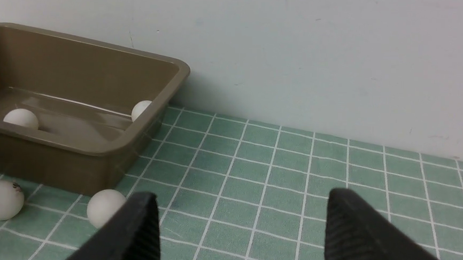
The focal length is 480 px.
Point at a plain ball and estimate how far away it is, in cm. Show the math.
Position in the image: (107, 200)
Edge pixels: (89, 219), (117, 191)
Size in the image = sqrt((117 - 89)**2 + (219 - 191)**2) = 40 px
Actual size ~ 3.8 cm
Distance from the camera = focal length * actual size / size in the image = 480 * 3.8 / 40 = 45.6 cm
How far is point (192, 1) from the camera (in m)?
0.636
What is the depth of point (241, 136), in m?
0.664
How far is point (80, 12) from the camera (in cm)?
68.2
